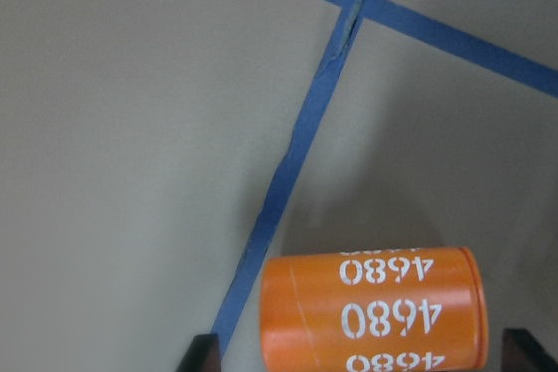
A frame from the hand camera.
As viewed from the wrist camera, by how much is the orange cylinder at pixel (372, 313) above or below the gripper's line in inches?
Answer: 0.3 inches up.
